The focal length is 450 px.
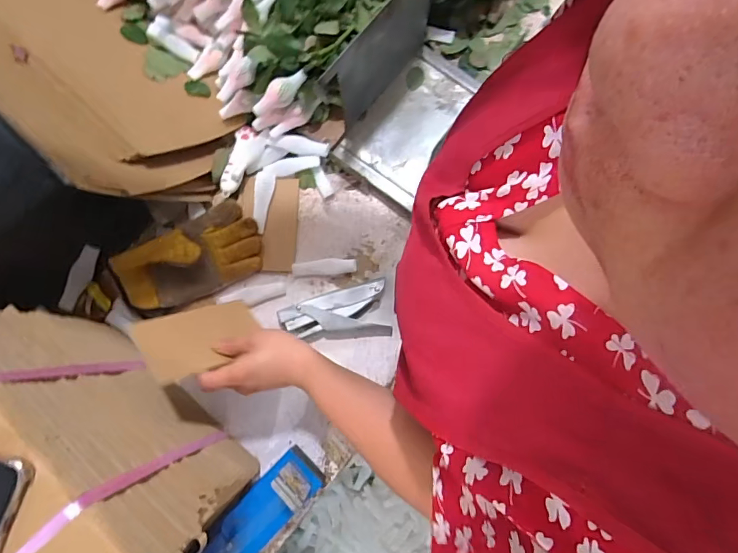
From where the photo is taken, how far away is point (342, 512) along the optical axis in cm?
110.7

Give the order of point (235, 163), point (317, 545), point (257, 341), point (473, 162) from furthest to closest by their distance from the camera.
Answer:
1. point (317, 545)
2. point (235, 163)
3. point (257, 341)
4. point (473, 162)

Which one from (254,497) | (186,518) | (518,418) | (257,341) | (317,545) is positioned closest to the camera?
(518,418)

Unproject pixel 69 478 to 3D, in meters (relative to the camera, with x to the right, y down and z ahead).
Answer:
(-0.218, 0.147, 0.327)

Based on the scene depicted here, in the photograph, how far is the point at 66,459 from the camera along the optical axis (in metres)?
0.341

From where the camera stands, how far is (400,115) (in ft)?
2.147

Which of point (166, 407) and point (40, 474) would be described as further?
point (166, 407)

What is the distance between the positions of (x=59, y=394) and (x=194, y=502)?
15.6 centimetres

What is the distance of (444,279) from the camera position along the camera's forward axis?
0.993 ft

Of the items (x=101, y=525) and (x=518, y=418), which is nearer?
(x=518, y=418)

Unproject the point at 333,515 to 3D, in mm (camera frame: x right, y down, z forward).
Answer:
(-89, 591, 1112)

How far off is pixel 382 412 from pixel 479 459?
0.203 meters

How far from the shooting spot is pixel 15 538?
305mm

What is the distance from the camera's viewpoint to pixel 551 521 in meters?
0.211

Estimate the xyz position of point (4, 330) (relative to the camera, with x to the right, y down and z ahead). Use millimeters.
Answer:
(-340, 50, 419)

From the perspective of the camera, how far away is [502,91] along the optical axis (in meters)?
0.300

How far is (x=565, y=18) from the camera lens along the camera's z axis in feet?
0.848

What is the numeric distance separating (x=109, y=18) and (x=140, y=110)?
0.208 metres

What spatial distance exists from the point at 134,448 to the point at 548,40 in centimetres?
46.5

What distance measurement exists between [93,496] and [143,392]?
19.3cm

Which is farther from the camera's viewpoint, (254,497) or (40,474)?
(254,497)

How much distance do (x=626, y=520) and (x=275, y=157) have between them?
0.595m

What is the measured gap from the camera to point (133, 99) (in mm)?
613
